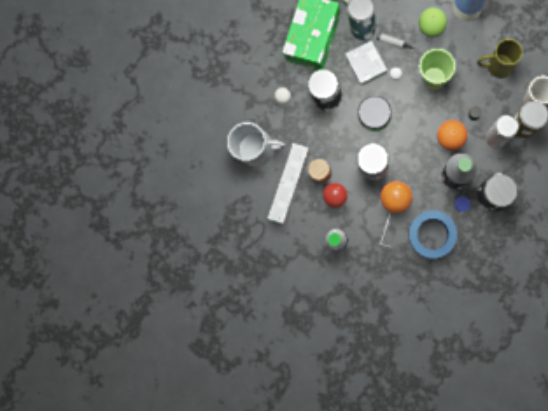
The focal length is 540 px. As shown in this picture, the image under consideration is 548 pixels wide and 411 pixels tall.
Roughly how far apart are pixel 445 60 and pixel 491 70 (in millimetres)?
128

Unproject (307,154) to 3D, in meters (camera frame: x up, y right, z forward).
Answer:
(0.127, 0.084, 1.339)

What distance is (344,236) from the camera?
1253mm

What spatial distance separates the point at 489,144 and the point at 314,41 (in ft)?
1.656

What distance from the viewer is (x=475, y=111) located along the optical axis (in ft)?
4.119

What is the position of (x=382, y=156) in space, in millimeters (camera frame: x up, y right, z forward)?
(114, 250, 1219)

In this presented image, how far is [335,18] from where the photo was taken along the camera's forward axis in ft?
4.375

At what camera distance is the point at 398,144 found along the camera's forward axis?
132.3 centimetres

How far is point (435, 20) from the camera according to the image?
1265mm

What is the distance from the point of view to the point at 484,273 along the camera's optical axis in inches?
49.24

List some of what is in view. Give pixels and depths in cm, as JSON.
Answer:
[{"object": "can", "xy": [361, 16], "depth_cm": 124.7}, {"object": "box", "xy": [366, 63], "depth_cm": 132.8}]

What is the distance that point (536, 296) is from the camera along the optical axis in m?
1.219

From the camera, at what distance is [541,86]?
1206mm
